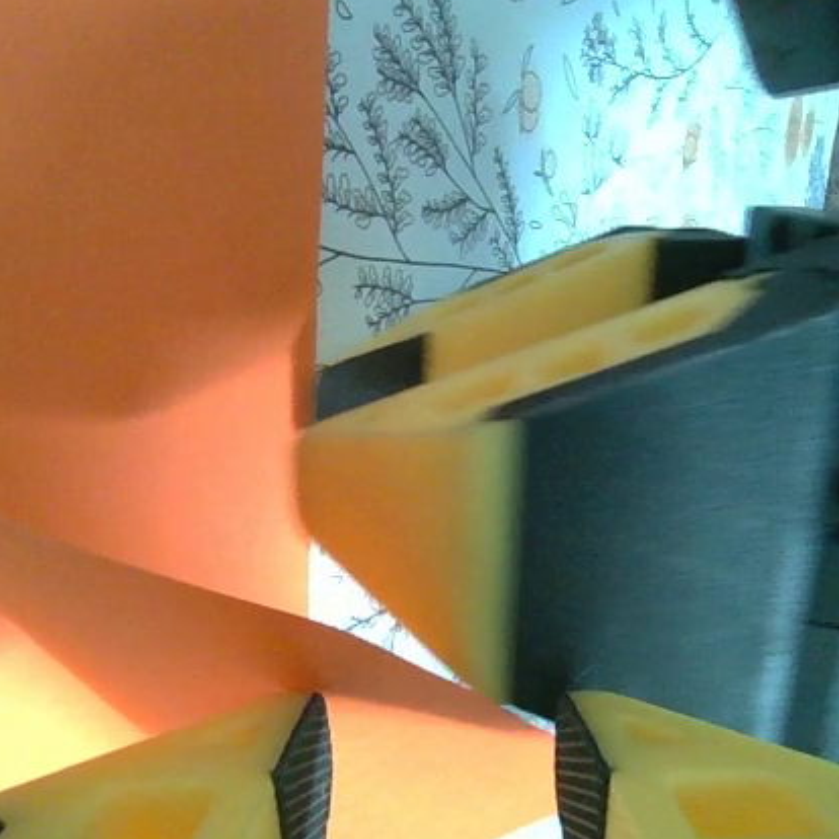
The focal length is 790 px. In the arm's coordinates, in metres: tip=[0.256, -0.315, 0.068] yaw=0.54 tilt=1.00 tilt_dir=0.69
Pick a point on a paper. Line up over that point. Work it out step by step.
Paper: pixel (75, 256)
Where the gripper would land: (149, 604)
Gap right in the image: about -0.004 m
Gap up in the image: about 0.054 m
Image right, in the arm's axes = (cos(yaw), sin(yaw)) = (cos(0.54), sin(0.54)) = (0.858, 0.514)
Image up, in the arm's axes = (-sin(yaw), cos(yaw)) = (-0.514, 0.858)
Move = gap right * image right + gap up * image up = -0.004 * (0.858, 0.514) + 0.054 * (-0.514, 0.858) = (-0.031, 0.044) m
New position = tip + move = (0.256, -0.315) + (-0.031, 0.044) = (0.225, -0.271) m
Distance to move = sqrt((-0.031)^2 + 0.044^2) = 0.054 m
Already lined up (within 0.02 m)? 0.054 >= 0.02, so no
